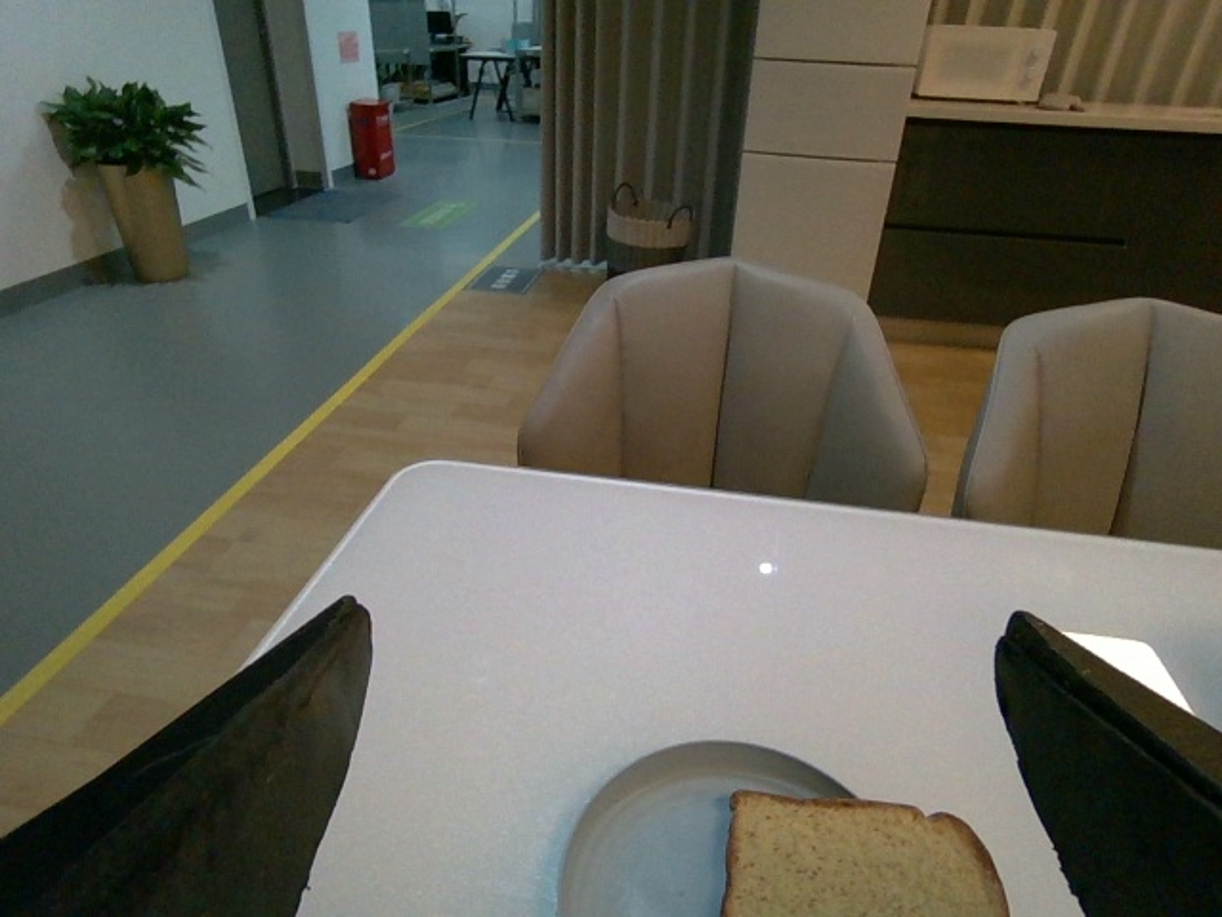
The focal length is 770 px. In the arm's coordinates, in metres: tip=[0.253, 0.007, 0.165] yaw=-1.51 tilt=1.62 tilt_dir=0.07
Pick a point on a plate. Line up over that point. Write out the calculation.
Plate: at (640, 841)
Going straight down, the gripper lands: below the picture
Error right in the picture ≈ 0.019 m
Error up in the picture ≈ 0.219 m
Picture right, in the arm's axes = (cos(yaw), sin(yaw)) = (cos(-1.51), sin(-1.51)) = (0.061, -0.998)
Picture up, in the arm's axes = (-sin(yaw), cos(yaw)) = (0.998, 0.061)
Move = error right × picture right + error up × picture up = 0.019 × (0.061, -0.998) + 0.219 × (0.998, 0.061) = (0.220, -0.006) m
Target = tip + move = (0.253, 0.007) + (0.220, -0.006) = (0.473, 0.001) m
Length of the move = √(0.220² + (-0.006)²) = 0.220 m
Lined up already (within 0.02 m)? 0.220 ≥ 0.02, so no
